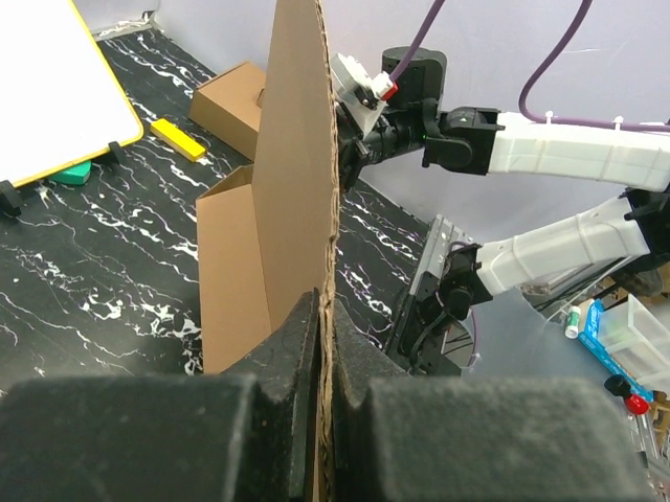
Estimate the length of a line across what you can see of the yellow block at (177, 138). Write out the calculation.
True span: about 9.0 cm
Endpoints: (155, 122), (200, 156)
Span in the image = sqrt((200 - 155)^2 + (156 - 122)^2) = 56 px
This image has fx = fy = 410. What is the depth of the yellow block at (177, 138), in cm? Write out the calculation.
Distance = focal length * true span / span in the image = 410 * 9.0 / 56 = 65.9 cm
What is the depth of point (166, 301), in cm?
49.6
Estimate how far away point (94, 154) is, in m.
0.54
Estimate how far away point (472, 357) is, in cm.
69.3
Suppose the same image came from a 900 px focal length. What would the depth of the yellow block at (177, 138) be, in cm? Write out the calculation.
Distance = focal length * true span / span in the image = 900 * 9.0 / 56 = 144.6 cm
